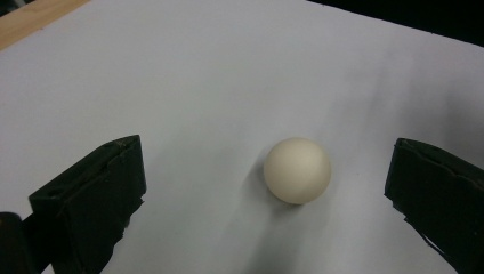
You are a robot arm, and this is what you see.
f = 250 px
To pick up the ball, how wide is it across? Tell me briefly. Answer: That'd be about 3.8 cm.
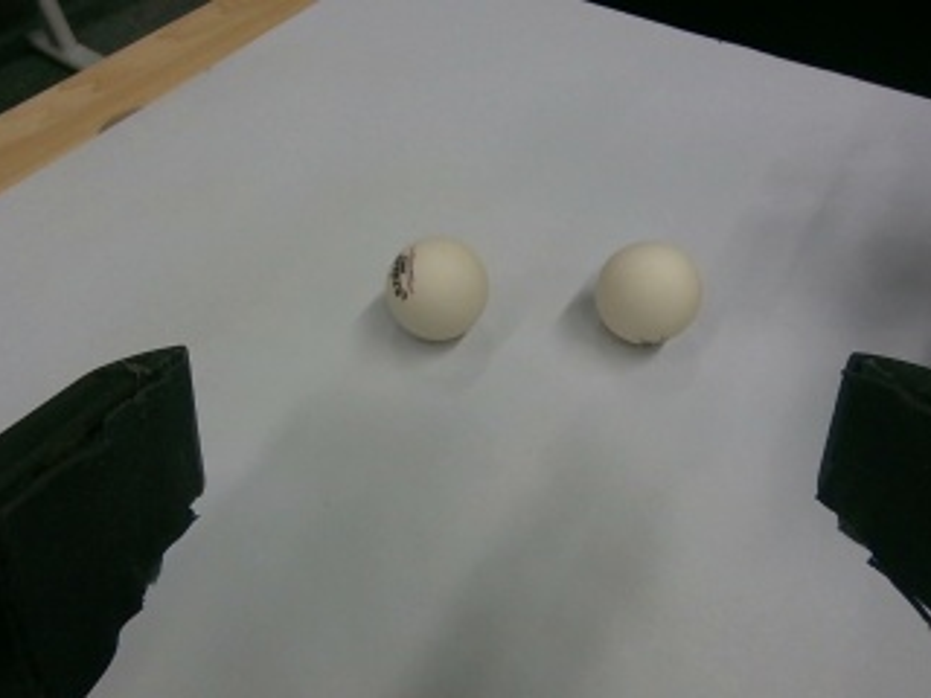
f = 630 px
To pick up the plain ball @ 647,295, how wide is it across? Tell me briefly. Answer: That'd be about 3.8 cm.
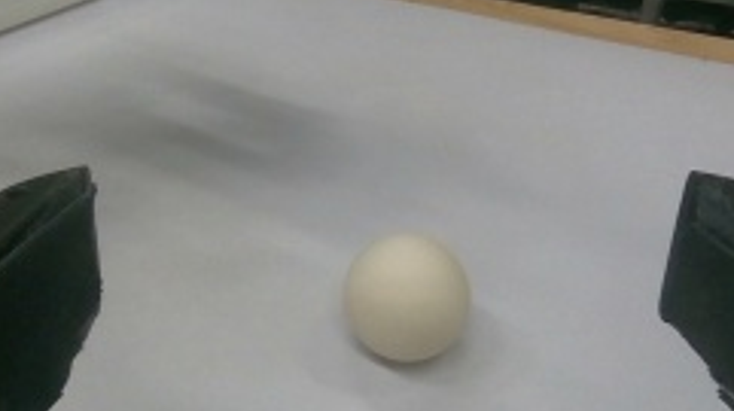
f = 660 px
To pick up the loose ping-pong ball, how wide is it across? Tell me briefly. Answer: That'd be about 3.9 cm.
